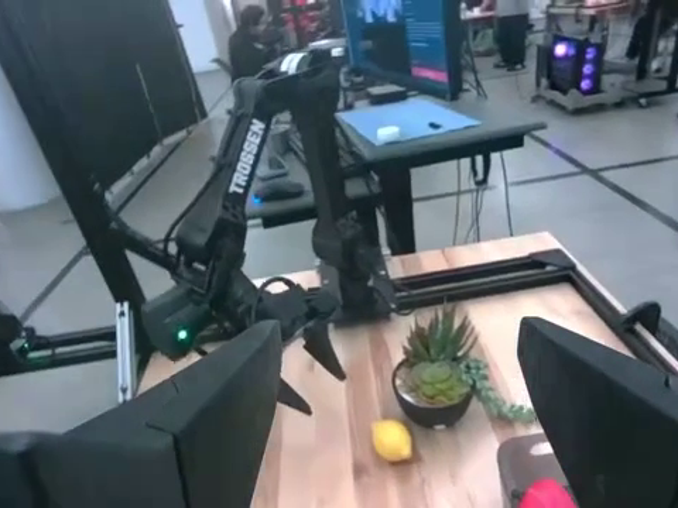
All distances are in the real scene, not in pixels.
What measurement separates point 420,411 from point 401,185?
0.679 meters

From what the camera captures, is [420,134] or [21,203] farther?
[21,203]

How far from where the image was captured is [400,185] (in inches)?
43.69

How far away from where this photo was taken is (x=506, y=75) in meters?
5.657

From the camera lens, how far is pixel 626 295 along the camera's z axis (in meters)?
2.031

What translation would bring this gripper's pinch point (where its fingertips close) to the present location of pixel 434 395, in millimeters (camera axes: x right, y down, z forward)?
(94, 142, 410)

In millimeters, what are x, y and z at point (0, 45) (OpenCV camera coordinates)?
(-393, -243, 549)

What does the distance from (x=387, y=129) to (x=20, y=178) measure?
3.970 meters

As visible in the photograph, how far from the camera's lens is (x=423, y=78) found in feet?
3.304

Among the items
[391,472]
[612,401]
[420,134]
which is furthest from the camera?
[420,134]

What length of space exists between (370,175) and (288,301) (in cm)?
67.4

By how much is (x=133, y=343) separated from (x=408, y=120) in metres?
0.888

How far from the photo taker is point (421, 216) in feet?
9.427

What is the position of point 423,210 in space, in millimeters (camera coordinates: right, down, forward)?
(545, -277, 2949)

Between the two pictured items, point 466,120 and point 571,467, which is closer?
point 571,467

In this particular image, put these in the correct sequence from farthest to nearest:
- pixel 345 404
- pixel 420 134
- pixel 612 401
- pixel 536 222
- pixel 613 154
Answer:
pixel 613 154 → pixel 536 222 → pixel 420 134 → pixel 345 404 → pixel 612 401

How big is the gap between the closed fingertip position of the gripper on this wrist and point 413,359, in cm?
48.4

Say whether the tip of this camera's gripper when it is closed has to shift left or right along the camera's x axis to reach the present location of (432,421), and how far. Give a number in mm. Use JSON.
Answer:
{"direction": "right", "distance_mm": 97}

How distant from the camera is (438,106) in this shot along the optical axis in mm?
1344

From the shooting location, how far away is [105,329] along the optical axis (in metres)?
0.829

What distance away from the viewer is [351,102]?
1546mm

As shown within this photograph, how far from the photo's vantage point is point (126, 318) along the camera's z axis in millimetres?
730

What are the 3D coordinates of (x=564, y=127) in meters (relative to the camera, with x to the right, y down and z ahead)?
(2.087, -1.169, 4.159)

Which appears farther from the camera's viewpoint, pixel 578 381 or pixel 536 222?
pixel 536 222

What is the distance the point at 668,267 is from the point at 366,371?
7.133 ft

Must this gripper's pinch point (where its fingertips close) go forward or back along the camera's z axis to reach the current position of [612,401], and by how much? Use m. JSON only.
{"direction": "back", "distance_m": 0.038}

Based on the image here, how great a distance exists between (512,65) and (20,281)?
5578mm
